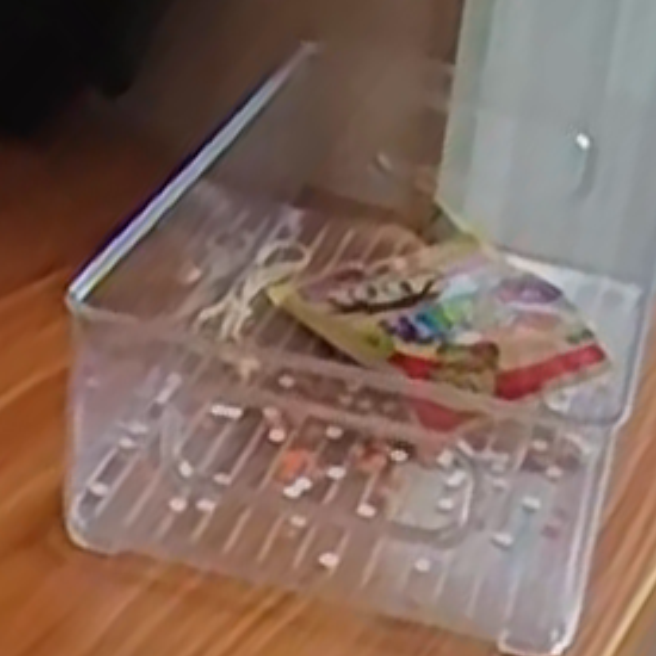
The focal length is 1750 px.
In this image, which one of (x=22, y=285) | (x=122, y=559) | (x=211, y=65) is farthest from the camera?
(x=211, y=65)

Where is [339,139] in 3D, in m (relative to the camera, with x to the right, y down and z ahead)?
(0.005, -0.075, 0.696)

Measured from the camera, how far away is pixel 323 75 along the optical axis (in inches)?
26.87

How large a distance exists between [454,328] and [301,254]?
92 millimetres

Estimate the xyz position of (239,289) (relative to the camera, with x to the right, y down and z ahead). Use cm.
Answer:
(-3.1, -1.4, 62.4)

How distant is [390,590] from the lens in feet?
1.591

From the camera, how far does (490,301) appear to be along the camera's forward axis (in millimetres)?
594

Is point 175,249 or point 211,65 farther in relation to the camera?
point 211,65

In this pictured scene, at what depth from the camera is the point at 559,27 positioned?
0.762m

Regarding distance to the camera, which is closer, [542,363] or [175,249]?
[542,363]

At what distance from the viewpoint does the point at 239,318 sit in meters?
0.605

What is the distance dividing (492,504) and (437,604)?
5.3 cm

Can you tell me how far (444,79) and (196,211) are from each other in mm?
108

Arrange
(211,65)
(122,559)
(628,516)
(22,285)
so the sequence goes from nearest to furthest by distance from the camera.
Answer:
(122,559) → (628,516) → (22,285) → (211,65)

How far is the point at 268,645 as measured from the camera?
461 millimetres

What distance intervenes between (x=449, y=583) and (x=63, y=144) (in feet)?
0.987

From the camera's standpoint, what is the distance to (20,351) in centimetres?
56.6

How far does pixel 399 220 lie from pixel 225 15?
0.106m

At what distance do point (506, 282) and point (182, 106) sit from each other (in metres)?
0.182

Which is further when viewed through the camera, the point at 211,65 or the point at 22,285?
the point at 211,65

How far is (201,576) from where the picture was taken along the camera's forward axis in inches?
19.08

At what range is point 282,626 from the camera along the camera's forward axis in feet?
1.544

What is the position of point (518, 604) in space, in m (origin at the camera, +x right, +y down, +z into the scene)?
(0.053, 0.077, 0.490)
